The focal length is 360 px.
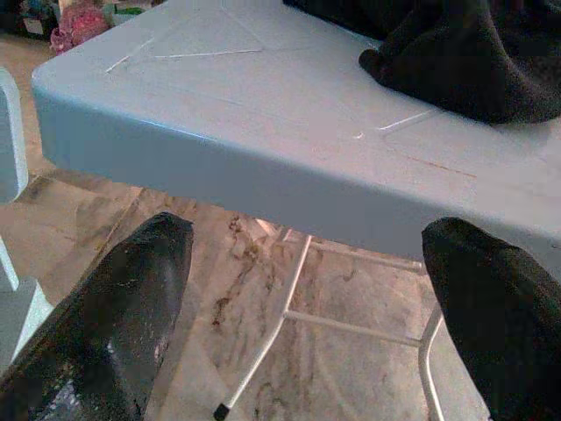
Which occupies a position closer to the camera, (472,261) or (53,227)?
(472,261)

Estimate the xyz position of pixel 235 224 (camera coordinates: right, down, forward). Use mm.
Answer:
(-147, 56, 1141)

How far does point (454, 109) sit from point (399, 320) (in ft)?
2.898

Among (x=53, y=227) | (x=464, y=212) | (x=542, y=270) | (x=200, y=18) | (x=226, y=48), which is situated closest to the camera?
(x=542, y=270)

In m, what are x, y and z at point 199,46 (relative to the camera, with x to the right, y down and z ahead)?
(-0.055, -0.109, 0.238)

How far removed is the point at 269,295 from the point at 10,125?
0.731m

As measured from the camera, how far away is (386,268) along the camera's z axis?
1.137 m

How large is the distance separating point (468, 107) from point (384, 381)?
824 mm

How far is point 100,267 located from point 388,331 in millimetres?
1025

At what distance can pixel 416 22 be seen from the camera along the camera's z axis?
0.249 m

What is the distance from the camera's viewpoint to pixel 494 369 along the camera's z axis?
0.072m

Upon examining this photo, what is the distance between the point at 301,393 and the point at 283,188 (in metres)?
0.793

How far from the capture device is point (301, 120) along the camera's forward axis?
0.195m

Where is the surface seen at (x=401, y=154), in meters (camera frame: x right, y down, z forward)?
(0.065, -0.029, 0.191)

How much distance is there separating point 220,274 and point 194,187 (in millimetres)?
852

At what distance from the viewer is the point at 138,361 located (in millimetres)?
68

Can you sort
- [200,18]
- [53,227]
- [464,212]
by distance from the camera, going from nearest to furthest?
[464,212] < [200,18] < [53,227]

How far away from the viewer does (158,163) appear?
0.584 feet

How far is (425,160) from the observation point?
0.628 feet

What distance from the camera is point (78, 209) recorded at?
41.58 inches

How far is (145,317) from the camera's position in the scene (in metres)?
0.070

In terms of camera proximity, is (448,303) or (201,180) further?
(201,180)

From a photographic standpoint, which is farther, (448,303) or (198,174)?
(198,174)
